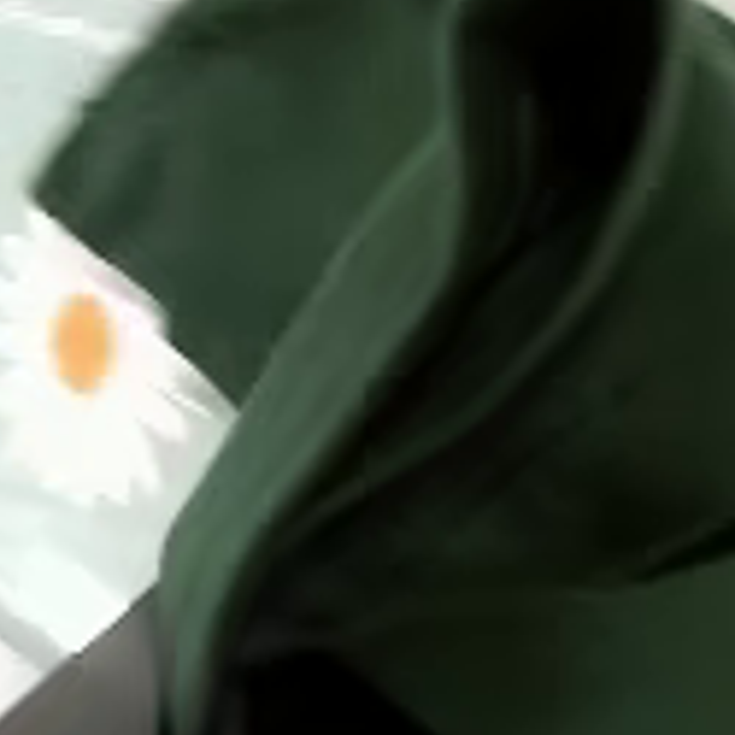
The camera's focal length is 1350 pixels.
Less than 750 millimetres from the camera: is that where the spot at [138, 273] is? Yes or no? yes
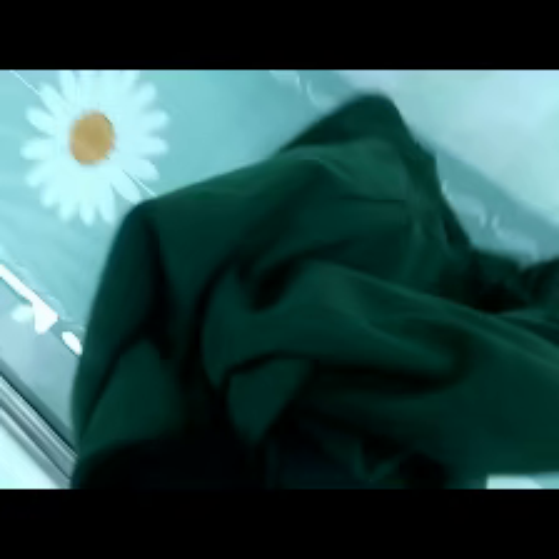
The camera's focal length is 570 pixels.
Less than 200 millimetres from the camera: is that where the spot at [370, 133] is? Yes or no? no
